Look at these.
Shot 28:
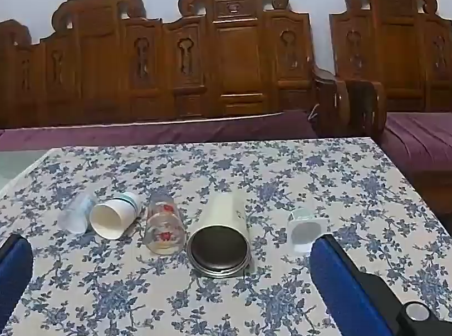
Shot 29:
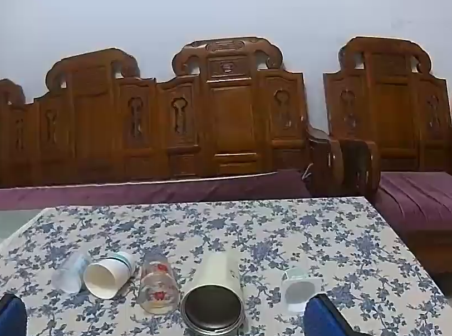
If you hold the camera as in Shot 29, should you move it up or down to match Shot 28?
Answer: down
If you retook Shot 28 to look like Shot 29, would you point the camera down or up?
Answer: up
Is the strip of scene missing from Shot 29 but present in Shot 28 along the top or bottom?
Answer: bottom
